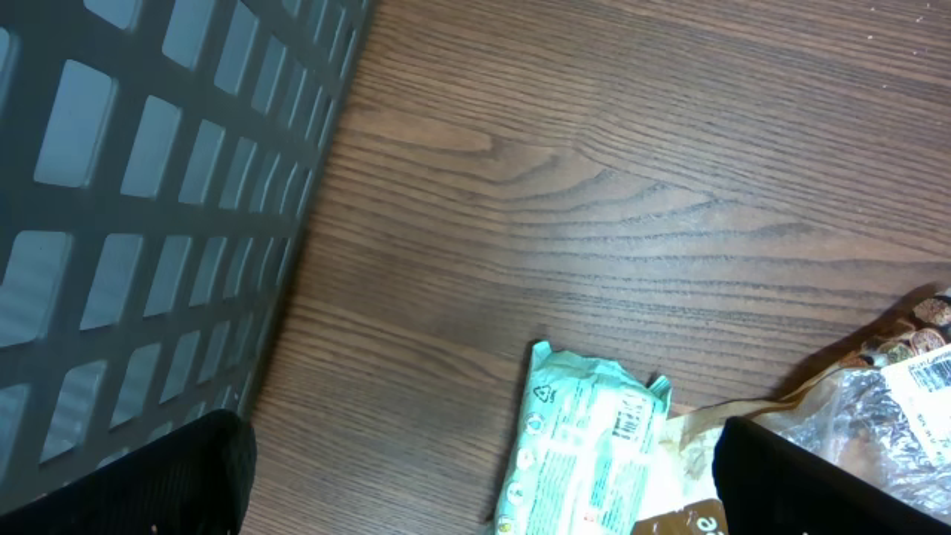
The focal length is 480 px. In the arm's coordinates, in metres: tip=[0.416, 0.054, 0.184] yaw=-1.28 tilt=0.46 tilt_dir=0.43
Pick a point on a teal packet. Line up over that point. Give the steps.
Teal packet: at (592, 416)
Going straight down, the gripper lands at: (496, 327)
Gap right in the image ≈ 0.052 m
Gap up in the image ≈ -0.045 m
Image right, in the arm's axes = (cos(yaw), sin(yaw)) = (cos(-1.28), sin(-1.28)) = (0.287, -0.958)
Image up, in the arm's axes = (-sin(yaw), cos(yaw)) = (0.958, 0.287)
Move = gap right · image right + gap up · image up = 0.052 · (0.287, -0.958) + (-0.045) · (0.958, 0.287) = (-0.028, -0.063) m
Goal = tip + move = (0.416, 0.054) + (-0.028, -0.063) = (0.388, -0.009) m
Length of the move = √((-0.028)² + (-0.063)²) = 0.069 m
Already lined up (within 0.02 m)? 0.069 ≥ 0.02, so no
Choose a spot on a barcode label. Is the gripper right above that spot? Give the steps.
Barcode label: at (926, 378)
Going straight down, the gripper lands at: (496, 327)
Gap right in the image ≈ 0.212 m
Gap up in the image ≈ -0.017 m
Image right, in the arm's axes = (cos(yaw), sin(yaw)) = (cos(-1.28), sin(-1.28)) = (0.287, -0.958)
Image up, in the arm's axes = (-sin(yaw), cos(yaw)) = (0.958, 0.287)
Move = gap right · image right + gap up · image up = 0.212 · (0.287, -0.958) + (-0.017) · (0.958, 0.287) = (0.045, -0.208) m
Goal = tip + move = (0.416, 0.054) + (0.045, -0.208) = (0.461, -0.154) m
Length of the move = √(0.045² + (-0.208)²) = 0.213 m
Lined up (within 0.02 m)? 0.213 ≥ 0.02, so no
